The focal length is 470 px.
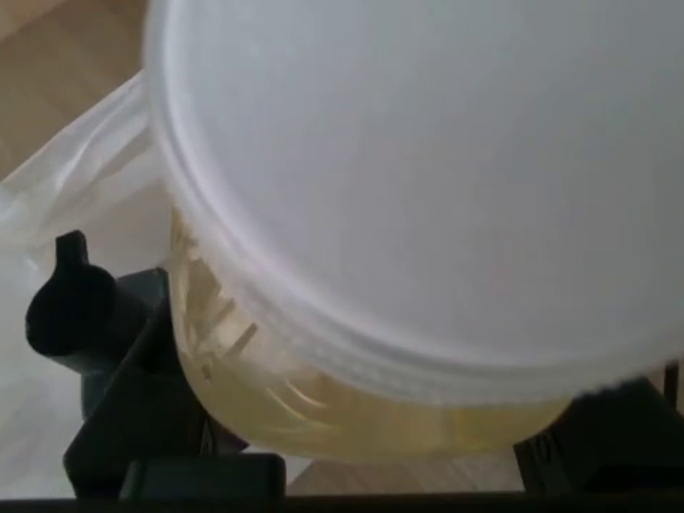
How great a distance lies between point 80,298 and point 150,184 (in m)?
0.154

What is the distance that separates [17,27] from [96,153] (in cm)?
33.8

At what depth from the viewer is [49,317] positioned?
0.430 feet

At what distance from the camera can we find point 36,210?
0.823ft

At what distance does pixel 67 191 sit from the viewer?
0.840 ft

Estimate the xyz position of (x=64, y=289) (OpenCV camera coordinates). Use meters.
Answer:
(-0.084, 0.010, 0.134)

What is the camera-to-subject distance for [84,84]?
1.346 feet

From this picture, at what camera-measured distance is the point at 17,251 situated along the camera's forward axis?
206 mm

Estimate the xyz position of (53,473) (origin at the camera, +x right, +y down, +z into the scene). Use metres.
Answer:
(-0.114, 0.086, 0.175)

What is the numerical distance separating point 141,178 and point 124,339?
0.157m

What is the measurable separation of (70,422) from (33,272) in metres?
0.069

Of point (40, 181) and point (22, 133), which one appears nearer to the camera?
point (40, 181)

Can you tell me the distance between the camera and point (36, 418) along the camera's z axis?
7.16 inches

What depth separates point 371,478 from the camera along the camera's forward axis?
22.4 cm

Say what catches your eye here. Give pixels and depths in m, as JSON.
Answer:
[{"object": "dark pump bottle", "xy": [89, 335], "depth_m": 0.129}]

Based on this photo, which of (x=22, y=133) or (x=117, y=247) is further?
(x=22, y=133)

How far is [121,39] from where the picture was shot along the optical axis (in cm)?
44.4
